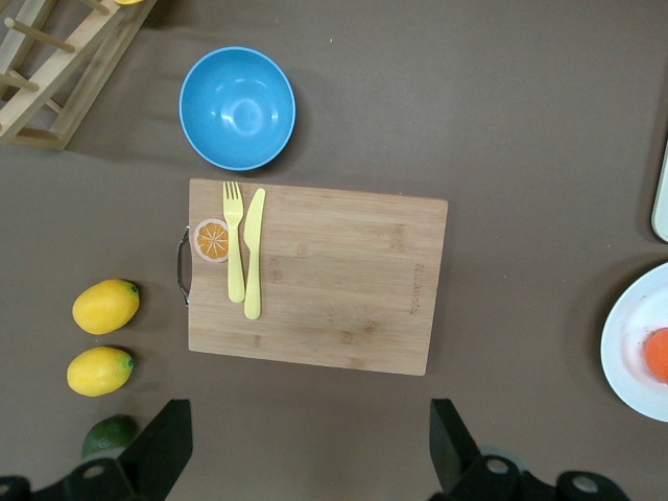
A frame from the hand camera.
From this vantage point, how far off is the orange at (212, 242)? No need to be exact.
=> 525 millimetres
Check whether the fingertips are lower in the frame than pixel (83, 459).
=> no
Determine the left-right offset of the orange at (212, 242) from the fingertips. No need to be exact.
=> left by 153 millimetres
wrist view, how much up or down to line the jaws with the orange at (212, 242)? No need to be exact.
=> up by 46 millimetres
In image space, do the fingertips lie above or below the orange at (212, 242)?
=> below
